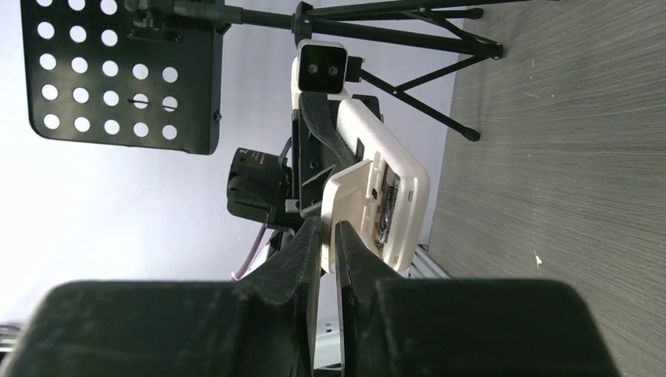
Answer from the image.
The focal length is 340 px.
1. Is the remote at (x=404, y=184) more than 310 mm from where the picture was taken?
No.
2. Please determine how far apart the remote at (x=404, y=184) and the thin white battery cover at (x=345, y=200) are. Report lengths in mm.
28 mm.
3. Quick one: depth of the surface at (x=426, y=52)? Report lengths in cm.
71.2 cm.
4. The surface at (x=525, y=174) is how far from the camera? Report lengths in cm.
42.2 cm.
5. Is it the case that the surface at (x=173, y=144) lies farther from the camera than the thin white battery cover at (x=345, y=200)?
Yes.
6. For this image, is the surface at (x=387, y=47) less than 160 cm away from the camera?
Yes.
